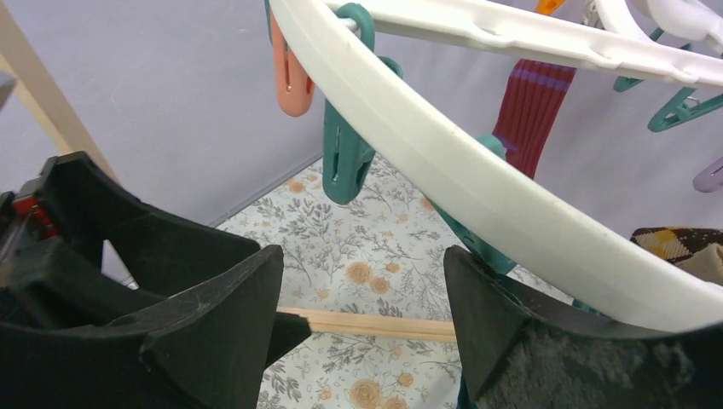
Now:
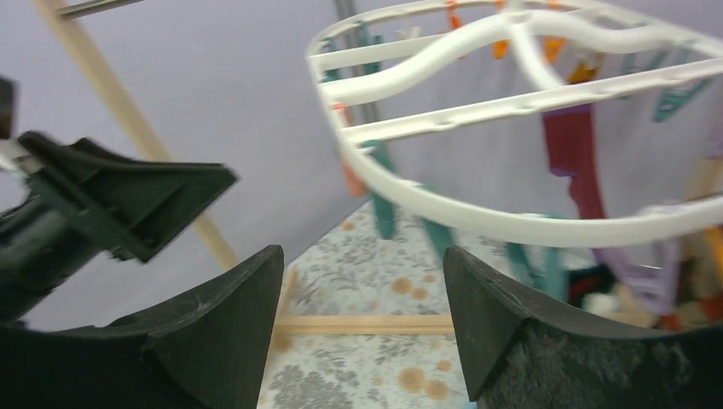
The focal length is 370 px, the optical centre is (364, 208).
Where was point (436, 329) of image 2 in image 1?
[397, 332]
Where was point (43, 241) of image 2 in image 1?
moved
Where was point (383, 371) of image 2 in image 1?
[332, 381]
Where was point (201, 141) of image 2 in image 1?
[99, 43]
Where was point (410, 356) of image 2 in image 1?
[365, 364]
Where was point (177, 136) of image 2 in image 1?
[55, 26]
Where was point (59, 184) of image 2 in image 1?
moved
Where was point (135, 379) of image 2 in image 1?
on the gripper
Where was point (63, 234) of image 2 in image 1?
moved
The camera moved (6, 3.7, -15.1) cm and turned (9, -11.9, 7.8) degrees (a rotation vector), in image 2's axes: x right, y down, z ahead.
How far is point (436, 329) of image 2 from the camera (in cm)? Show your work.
Same point in image 1: (397, 332)
Lens distortion: small
Without the rotation = (397, 332) rotated by (-9, 11.9, -7.8) degrees = (506, 397)
Shift in x = 506 − 436 = 70 px
Pixels from centre = 506 − 364 = 142 px
Depth = (focal length × move right − pixels from centre × move ahead) ÷ shift = (370 × 6 − 142 × (-15.1)) ÷ 70 = (2220 − (-2144.2)) ÷ 70 = 4364.2 ÷ 70 = 62.3 cm
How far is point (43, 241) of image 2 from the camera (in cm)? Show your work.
Same point in image 1: it moved, so can't triangulate
Depth ≈ 24.7 cm
